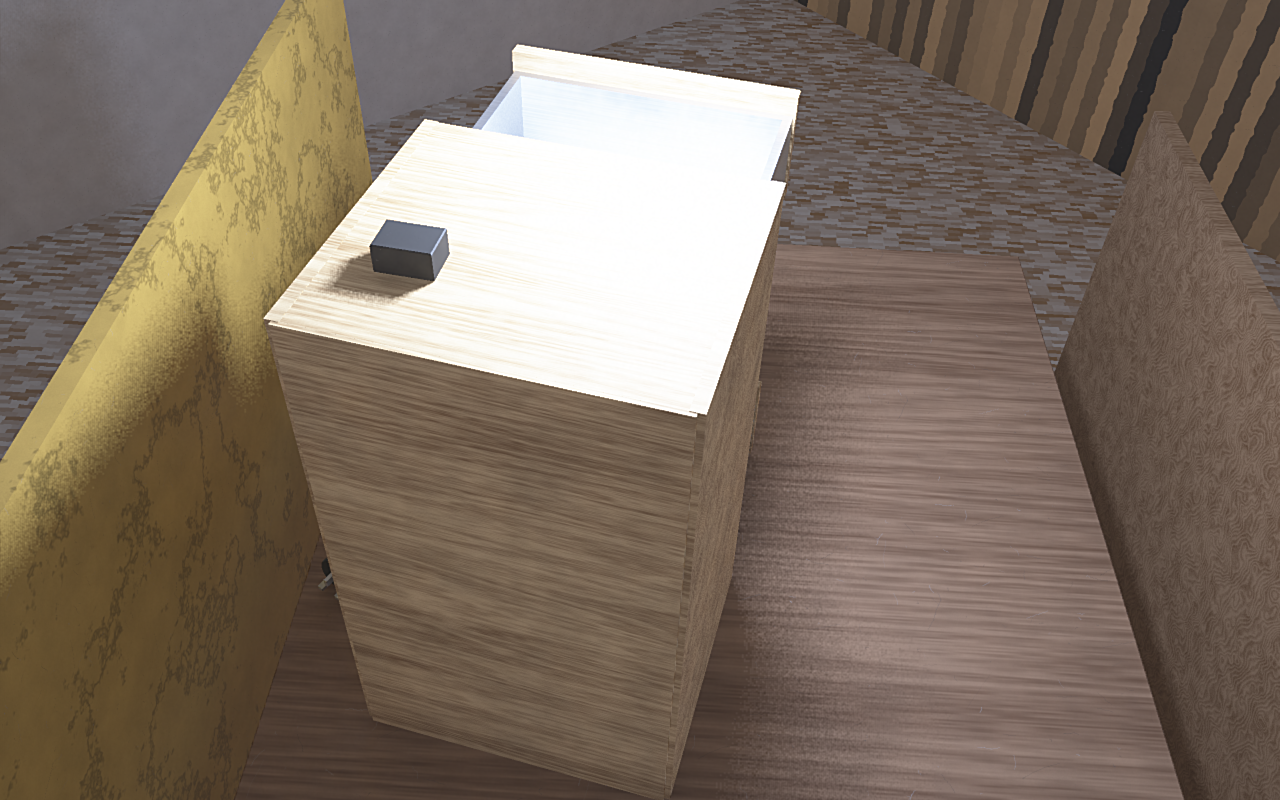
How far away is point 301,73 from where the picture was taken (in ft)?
4.121

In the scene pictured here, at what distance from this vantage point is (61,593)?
2.645 feet

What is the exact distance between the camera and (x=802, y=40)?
13.026ft

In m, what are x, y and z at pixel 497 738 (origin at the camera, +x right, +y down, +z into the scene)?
(-0.127, 0.301, 1.012)

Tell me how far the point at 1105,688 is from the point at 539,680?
1.847 feet

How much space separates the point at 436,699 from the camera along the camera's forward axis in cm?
99.4

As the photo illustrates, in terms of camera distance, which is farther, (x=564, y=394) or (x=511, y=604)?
(x=511, y=604)

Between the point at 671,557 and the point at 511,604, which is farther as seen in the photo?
the point at 511,604

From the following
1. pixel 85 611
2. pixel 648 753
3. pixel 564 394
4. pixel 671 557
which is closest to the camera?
pixel 564 394

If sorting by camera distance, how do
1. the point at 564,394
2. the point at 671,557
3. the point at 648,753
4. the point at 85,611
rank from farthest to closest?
the point at 648,753 > the point at 85,611 > the point at 671,557 > the point at 564,394

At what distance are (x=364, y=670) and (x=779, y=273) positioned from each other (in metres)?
0.816

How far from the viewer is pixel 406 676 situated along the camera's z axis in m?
0.981

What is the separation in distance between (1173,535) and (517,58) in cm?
91.7

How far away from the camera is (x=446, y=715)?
1.009 meters

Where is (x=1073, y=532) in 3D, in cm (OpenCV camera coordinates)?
(47.2, 14.4, 123.9)

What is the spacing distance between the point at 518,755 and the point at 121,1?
2.535 m

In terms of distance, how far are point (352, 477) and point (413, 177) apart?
0.738 ft

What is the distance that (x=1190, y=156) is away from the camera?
1.366m

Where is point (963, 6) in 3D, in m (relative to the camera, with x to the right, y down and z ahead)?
(1.024, -1.246, 3.601)

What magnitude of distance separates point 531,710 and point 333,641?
0.261m

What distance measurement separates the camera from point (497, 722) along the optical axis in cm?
99.2

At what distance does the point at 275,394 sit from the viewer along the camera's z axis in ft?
4.034

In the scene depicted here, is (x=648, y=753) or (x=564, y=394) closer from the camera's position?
(x=564, y=394)
